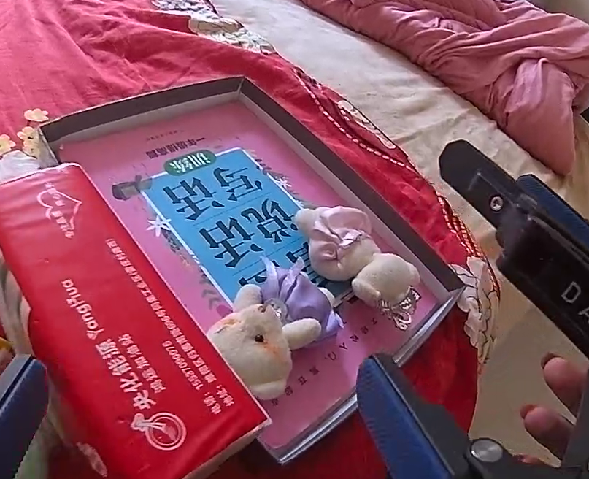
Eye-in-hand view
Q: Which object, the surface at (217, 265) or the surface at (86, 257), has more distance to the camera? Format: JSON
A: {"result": "surface at (217, 265)"}
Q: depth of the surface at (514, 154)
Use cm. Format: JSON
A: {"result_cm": 63.9}
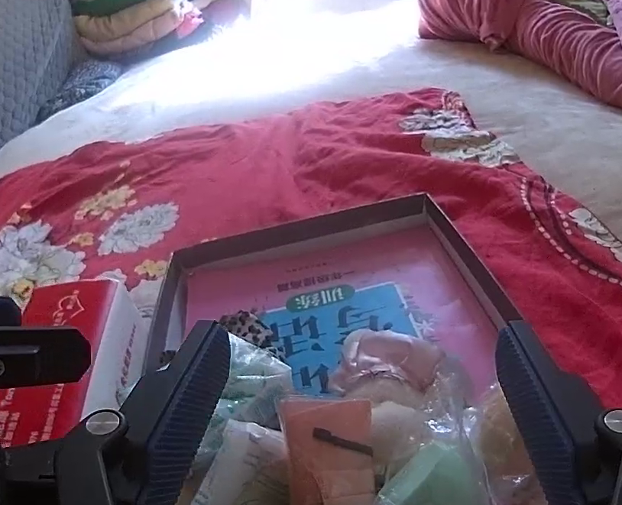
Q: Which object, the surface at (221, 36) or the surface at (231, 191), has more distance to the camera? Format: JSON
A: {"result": "surface at (221, 36)"}
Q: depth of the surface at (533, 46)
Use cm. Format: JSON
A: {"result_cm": 72.9}
